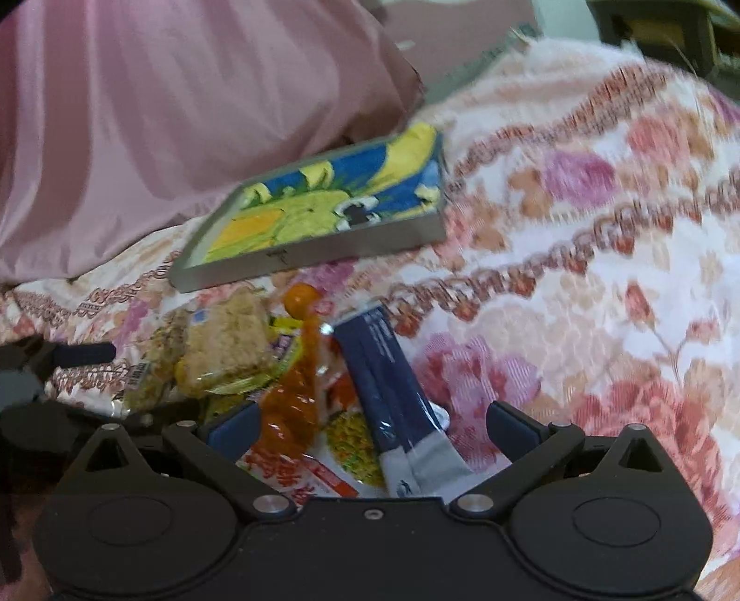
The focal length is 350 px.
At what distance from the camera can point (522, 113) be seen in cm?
37.3

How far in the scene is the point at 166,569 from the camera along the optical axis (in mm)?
32

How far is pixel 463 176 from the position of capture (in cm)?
36.2

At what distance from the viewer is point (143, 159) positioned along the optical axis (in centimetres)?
60.9

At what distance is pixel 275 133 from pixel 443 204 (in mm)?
473

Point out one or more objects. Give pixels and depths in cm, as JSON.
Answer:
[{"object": "orange jelly pack", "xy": [295, 395], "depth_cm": 20.4}, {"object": "large pink cloth", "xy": [160, 115], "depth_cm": 55.4}, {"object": "dark blue packet", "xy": [388, 376], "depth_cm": 21.4}, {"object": "small orange ball", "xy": [300, 294], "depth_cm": 29.9}]

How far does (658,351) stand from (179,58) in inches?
32.49

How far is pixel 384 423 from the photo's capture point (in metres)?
0.188

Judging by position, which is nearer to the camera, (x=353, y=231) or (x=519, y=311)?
(x=519, y=311)

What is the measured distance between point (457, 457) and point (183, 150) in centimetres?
75.1

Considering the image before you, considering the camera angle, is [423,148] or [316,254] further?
[423,148]

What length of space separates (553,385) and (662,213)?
0.199 m

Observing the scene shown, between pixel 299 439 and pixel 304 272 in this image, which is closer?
pixel 299 439

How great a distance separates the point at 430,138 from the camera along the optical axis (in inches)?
17.33

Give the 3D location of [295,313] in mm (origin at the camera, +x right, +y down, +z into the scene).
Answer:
(-64, 11, 298)

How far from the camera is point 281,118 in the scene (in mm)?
613

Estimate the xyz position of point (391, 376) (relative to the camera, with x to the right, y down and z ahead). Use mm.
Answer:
(14, 47, 213)

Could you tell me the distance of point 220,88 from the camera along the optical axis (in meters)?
0.550
